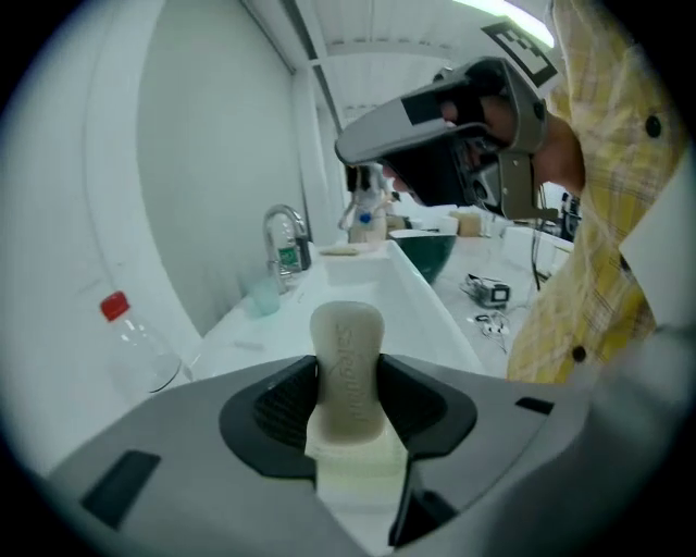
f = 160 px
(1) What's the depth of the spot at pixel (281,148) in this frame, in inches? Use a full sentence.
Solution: The spot at pixel (281,148) is at a depth of 40.6 inches.
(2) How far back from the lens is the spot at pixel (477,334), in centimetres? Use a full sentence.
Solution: The spot at pixel (477,334) lies at roughly 125.6 centimetres from the camera.
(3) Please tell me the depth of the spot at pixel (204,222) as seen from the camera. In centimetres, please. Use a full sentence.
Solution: Looking through the camera, the spot at pixel (204,222) is about 46.7 centimetres away.
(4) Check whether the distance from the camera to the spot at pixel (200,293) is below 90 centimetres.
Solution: yes
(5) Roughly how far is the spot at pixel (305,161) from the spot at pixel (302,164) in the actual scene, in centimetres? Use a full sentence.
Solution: A string stretched from the spot at pixel (305,161) to the spot at pixel (302,164) would measure 4.1 centimetres.
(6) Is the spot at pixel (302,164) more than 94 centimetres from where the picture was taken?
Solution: yes
